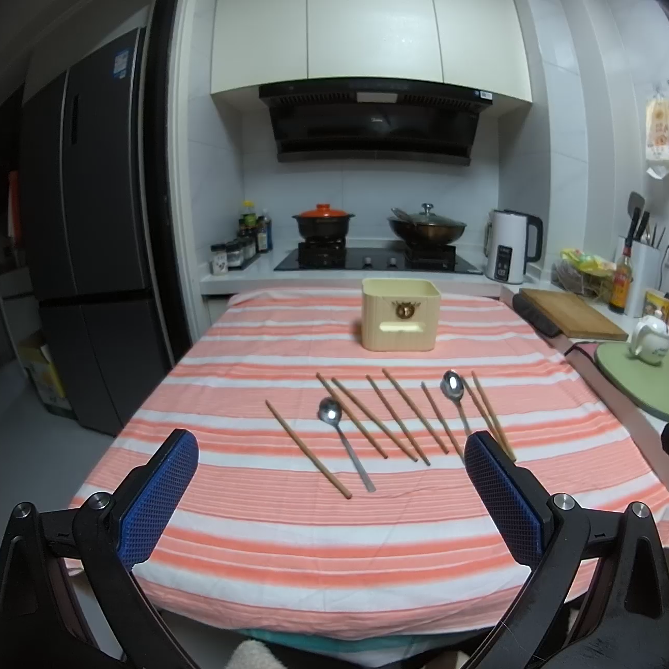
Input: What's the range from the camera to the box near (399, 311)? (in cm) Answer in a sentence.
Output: Measured from the camera, the box near (399, 311) is 63 cm away.
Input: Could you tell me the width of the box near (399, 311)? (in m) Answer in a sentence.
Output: The box near (399, 311) measures 0.16 m across.
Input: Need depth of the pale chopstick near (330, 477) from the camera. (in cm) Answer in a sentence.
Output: The pale chopstick near (330, 477) has a depth from the camera of 37 cm.
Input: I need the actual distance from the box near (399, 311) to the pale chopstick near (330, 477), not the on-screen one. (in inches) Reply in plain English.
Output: Straight-line distance, the box near (399, 311) to the pale chopstick near (330, 477): 15 in.
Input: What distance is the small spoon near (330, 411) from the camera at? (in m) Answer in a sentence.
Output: In this image, the depth of the small spoon near (330, 411) is roughly 0.47 m.
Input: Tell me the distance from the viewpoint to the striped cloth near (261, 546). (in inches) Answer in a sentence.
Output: Seen from the camera, the striped cloth near (261, 546) lies at a depth of 11 in.
